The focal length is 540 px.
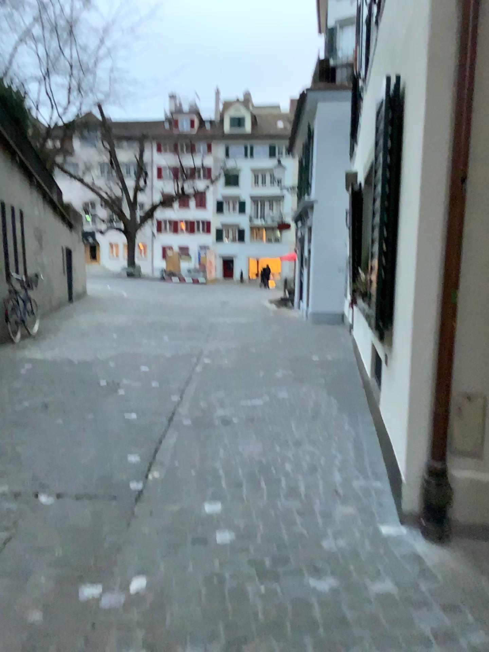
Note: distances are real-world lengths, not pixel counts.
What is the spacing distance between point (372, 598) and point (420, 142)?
6.40 ft

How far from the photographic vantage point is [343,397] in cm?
453

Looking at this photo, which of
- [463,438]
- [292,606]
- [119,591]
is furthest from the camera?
[463,438]

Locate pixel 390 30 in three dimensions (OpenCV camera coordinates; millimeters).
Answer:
(846, -1669, 3123)

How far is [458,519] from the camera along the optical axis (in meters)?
2.55

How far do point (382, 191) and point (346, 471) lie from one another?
1.71 metres

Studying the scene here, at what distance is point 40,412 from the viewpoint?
4.12 metres

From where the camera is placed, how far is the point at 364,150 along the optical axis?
11.2 ft

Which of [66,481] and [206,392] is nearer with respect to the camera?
[66,481]

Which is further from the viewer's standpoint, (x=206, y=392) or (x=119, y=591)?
(x=206, y=392)

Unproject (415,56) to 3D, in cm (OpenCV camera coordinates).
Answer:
(81, -124, 254)

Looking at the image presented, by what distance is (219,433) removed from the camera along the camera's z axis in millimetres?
4004

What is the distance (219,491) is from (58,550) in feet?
3.03

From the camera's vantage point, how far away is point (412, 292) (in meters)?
2.61

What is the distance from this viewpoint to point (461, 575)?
2197 millimetres

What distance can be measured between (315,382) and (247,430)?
3.31 ft

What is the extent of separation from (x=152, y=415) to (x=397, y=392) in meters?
2.19

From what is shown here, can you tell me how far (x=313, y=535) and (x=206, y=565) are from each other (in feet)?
1.78

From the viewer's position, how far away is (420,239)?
256 centimetres

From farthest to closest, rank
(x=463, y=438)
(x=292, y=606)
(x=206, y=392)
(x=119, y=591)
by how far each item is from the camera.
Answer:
(x=206, y=392) → (x=463, y=438) → (x=119, y=591) → (x=292, y=606)

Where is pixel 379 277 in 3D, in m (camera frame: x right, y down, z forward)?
(0.81, -0.25, 3.23)

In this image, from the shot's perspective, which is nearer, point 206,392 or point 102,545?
point 102,545

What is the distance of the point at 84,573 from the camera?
7.46 feet
